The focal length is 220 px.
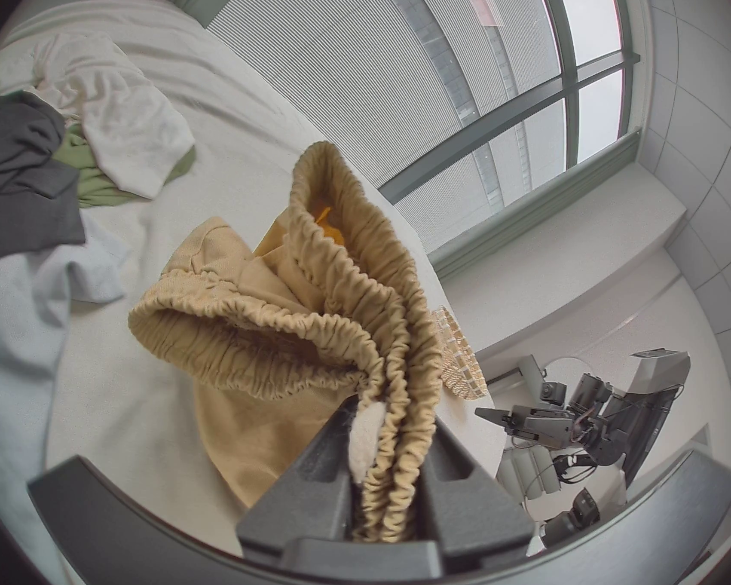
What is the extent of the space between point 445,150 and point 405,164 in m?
0.270

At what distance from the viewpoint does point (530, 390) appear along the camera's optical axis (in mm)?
1662

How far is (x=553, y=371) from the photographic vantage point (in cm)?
178.7

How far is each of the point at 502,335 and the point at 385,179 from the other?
158.4 cm

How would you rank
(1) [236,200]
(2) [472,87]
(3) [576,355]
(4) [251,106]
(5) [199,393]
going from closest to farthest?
(5) [199,393] < (1) [236,200] < (4) [251,106] < (2) [472,87] < (3) [576,355]

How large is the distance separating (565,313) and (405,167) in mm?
1934

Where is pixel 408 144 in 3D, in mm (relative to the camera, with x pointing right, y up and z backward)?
(244, 878, -1144)

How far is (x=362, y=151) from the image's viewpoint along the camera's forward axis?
3.699 feet

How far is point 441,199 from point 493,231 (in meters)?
0.590

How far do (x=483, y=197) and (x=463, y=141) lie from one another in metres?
0.520

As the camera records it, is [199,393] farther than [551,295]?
No

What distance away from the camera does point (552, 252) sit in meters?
1.553

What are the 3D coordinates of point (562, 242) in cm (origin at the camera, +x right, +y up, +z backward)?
(173.8, 43.0, -151.2)

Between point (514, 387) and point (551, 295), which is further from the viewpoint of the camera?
point (514, 387)

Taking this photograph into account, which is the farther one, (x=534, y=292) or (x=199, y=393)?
(x=534, y=292)

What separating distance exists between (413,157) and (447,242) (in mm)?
799

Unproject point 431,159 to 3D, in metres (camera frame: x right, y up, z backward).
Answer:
(0.405, 0.825, -1.212)

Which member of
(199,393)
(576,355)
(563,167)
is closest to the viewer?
(199,393)

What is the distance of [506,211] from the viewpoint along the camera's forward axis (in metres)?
1.518

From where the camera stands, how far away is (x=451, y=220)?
1.616 m

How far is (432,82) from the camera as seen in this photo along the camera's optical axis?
2.780ft

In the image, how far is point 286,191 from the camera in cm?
37.6

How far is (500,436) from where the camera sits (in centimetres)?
75.4
